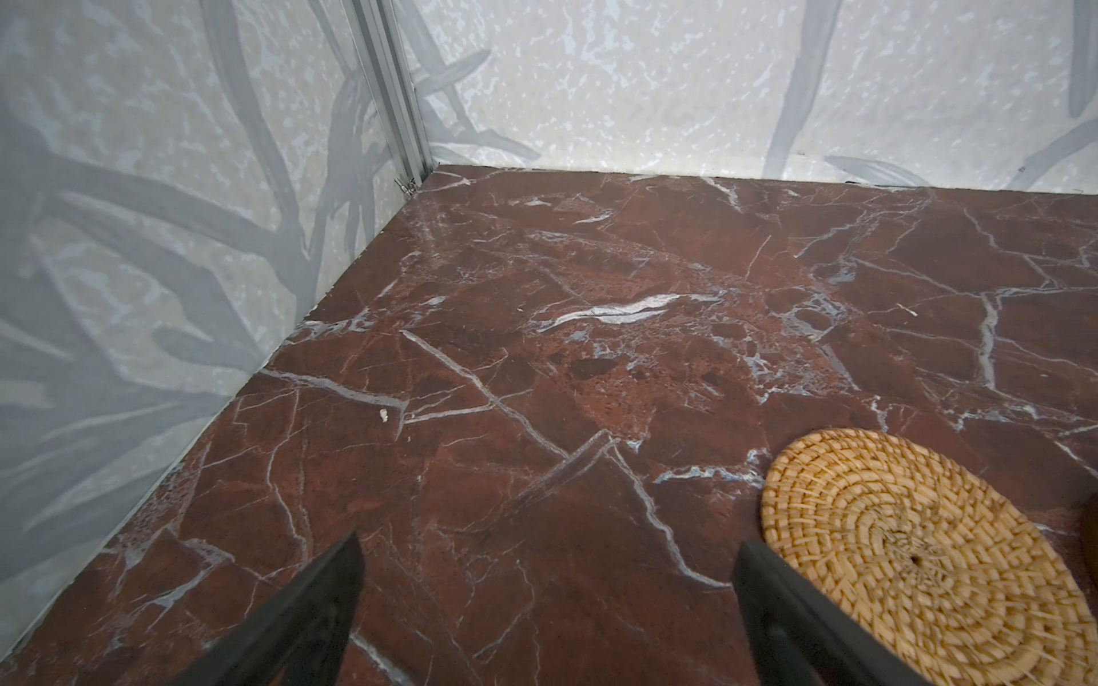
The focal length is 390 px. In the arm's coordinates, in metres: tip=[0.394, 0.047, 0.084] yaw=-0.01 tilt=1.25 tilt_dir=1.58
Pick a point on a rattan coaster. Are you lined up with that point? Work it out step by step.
Rattan coaster: pixel (882, 520)
Going straight down, the gripper lands at: (557, 633)
Gap right in the image: about 0.138 m
Gap up in the image: about 0.032 m
Image right, in the arm's axes = (cos(yaw), sin(yaw)) = (cos(-0.01), sin(-0.01)) = (1.000, -0.010)
Image up, in the arm's axes = (-sin(yaw), cos(yaw)) = (0.010, 1.000)
Move = gap right * image right + gap up * image up = 0.138 * (1.000, -0.010) + 0.032 * (0.010, 1.000) = (0.138, 0.031) m
New position = tip + move = (0.394, 0.047) + (0.138, 0.031) = (0.532, 0.078) m
Length of the move = sqrt(0.138^2 + 0.031^2) = 0.141 m
Lined up (within 0.02 m)? 0.141 >= 0.02, so no
